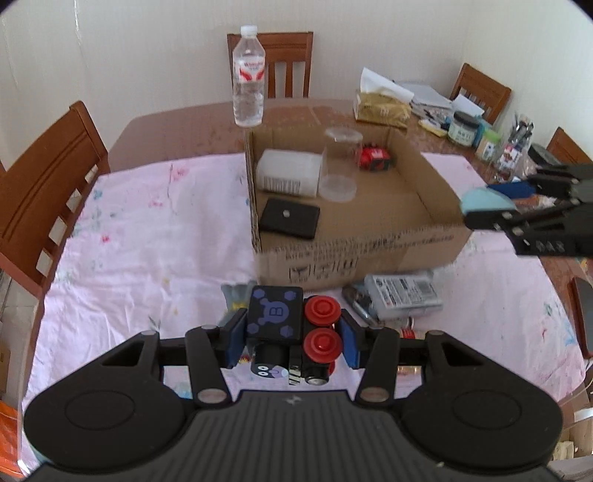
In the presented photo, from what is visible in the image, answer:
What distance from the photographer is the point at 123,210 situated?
1.212ft

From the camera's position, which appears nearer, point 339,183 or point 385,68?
point 339,183

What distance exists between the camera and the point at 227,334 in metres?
0.109

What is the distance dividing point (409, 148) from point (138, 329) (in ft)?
1.467

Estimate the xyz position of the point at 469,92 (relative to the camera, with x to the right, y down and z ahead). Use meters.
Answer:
(0.985, -0.881, 1.135)

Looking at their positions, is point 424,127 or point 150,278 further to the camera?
point 424,127

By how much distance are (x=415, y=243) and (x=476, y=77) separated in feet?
4.900

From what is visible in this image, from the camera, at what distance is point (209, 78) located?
110.4 cm

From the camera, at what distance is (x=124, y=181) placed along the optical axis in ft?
1.355

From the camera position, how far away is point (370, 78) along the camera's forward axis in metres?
0.533

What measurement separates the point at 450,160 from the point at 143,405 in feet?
2.101

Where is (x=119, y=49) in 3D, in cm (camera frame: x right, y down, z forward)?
(-81.7, -94.1, 84.4)

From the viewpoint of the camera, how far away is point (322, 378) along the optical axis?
0.130 m

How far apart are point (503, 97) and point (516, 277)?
1.206 m

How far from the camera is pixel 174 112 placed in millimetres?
617

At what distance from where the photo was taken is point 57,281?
0.908ft

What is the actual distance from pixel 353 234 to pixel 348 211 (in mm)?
41

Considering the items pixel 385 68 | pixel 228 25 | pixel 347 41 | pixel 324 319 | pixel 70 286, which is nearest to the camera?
pixel 324 319

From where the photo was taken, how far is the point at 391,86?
519 millimetres

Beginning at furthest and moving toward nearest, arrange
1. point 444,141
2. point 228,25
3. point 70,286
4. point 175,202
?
point 228,25
point 444,141
point 175,202
point 70,286

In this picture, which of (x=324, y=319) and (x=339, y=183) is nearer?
(x=324, y=319)

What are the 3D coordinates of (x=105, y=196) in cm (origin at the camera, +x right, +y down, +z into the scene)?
(-32.2, -9.1, 39.0)

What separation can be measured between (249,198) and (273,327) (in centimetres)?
18.0
